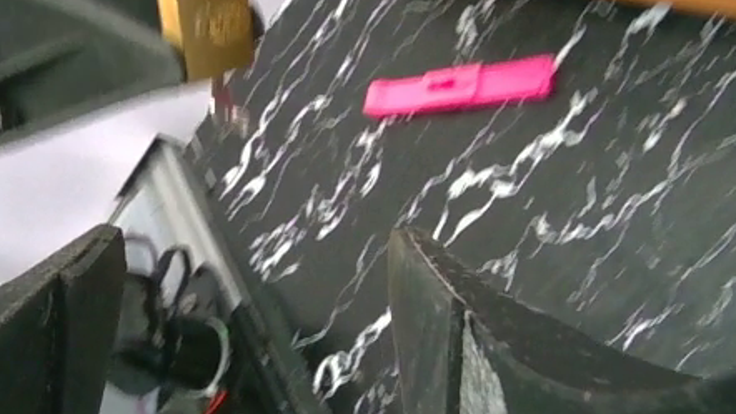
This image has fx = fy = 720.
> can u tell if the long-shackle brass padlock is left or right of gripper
left
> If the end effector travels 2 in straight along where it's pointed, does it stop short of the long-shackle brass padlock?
Yes.
